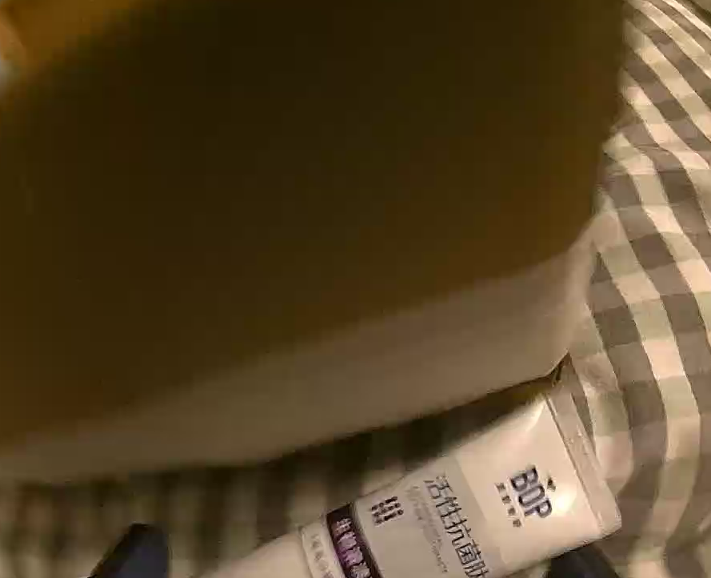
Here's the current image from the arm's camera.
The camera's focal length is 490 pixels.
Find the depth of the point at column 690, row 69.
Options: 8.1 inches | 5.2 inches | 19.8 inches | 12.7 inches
5.2 inches
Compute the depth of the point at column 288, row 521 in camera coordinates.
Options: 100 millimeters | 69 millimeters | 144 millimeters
100 millimeters
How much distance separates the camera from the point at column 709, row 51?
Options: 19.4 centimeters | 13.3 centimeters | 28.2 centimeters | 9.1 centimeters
13.3 centimeters
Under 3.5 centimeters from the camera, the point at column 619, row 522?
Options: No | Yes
No
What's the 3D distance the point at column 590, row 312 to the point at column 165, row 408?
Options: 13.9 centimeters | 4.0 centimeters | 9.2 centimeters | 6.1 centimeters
9.2 centimeters
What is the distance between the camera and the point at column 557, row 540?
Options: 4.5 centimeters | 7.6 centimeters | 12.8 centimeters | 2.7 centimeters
7.6 centimeters
